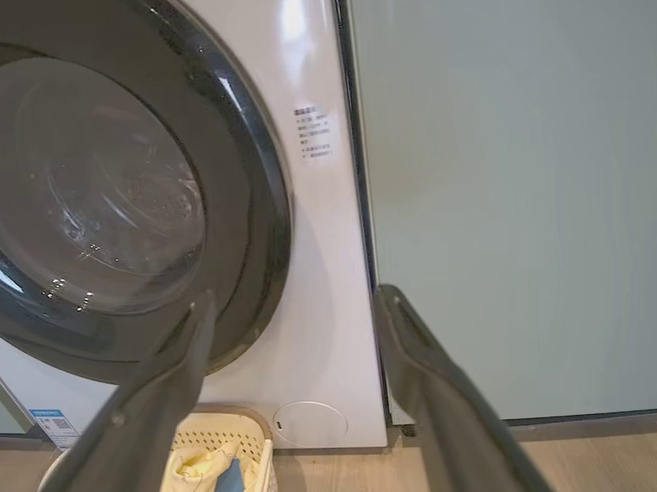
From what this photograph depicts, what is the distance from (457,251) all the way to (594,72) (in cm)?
19.0

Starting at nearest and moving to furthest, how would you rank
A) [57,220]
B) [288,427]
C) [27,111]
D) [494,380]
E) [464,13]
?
[464,13] < [27,111] < [57,220] < [494,380] < [288,427]

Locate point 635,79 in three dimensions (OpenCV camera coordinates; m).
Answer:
(0.253, -0.138, 0.328)

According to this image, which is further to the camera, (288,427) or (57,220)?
(288,427)

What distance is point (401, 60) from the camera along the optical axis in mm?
323

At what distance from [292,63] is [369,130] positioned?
8.8 centimetres

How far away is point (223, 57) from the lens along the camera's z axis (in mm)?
303

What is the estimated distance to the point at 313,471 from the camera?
1.913 ft

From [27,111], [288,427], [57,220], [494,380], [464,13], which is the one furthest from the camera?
[288,427]

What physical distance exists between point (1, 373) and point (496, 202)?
730 millimetres

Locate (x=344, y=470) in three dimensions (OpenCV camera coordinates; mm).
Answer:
(24, 341, 578)

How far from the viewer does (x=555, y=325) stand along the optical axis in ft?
1.487

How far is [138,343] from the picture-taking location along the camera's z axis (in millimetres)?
452

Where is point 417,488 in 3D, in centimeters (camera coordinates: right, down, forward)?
(12.7, 34.7, 55.0)

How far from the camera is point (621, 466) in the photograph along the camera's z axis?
54.0cm

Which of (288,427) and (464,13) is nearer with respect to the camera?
(464,13)

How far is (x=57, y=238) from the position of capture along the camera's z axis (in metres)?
0.436

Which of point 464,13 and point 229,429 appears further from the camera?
point 229,429

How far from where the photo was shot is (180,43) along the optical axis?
0.295 m

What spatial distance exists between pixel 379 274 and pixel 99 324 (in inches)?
13.67

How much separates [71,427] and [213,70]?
0.637 meters

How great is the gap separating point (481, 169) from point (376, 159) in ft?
0.318

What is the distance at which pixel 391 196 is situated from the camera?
0.381m
